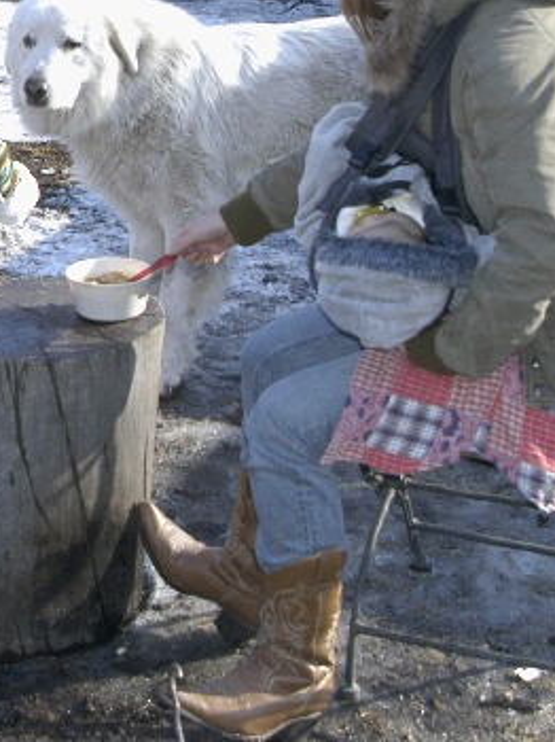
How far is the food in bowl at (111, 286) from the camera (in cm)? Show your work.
Opposite edges: (68, 288), (149, 288)
Real size ≈ 17.2 cm
Apparent size = 149 − 68 = 81 px
Focal length ≈ 1570 px
Depth = focal length × real size ÷ apparent size = 1570 × 17.2 ÷ 81 = 333.4 cm
